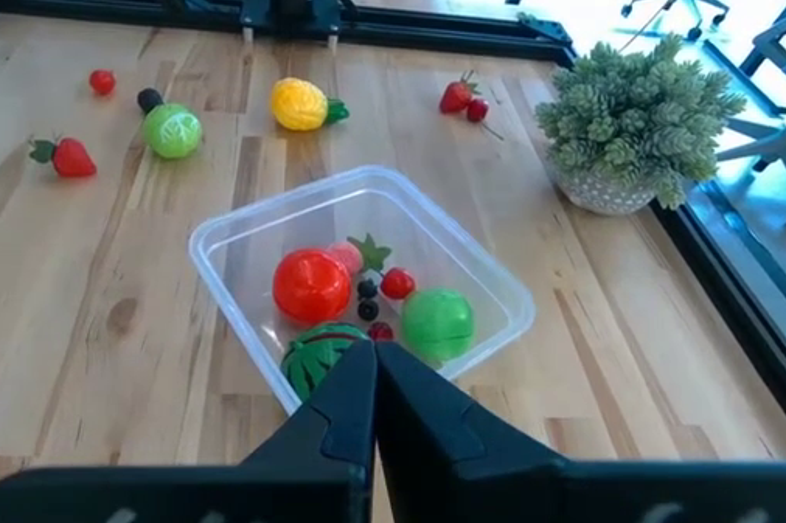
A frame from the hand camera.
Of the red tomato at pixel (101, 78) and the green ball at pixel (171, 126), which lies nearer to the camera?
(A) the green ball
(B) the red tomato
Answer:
A
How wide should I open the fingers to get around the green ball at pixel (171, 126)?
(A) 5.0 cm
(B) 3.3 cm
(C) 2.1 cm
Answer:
A
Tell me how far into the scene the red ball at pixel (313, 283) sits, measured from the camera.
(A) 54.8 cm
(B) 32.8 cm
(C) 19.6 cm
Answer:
B
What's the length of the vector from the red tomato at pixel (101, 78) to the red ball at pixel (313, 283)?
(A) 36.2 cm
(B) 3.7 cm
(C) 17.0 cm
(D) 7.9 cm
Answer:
A
